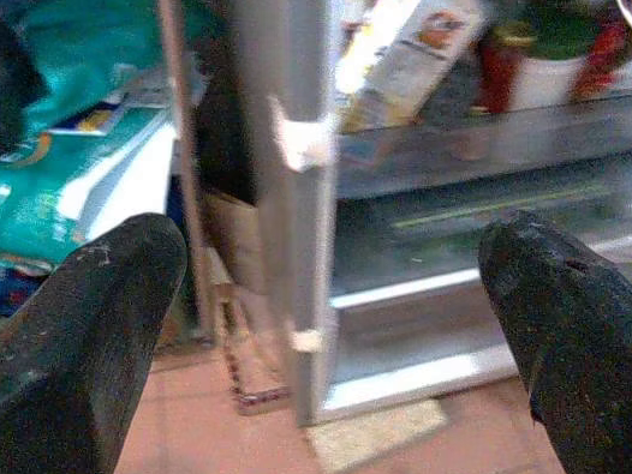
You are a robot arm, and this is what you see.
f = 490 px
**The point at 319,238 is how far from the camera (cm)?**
About 40.5 centimetres

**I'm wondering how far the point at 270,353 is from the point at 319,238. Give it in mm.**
About 487 millimetres

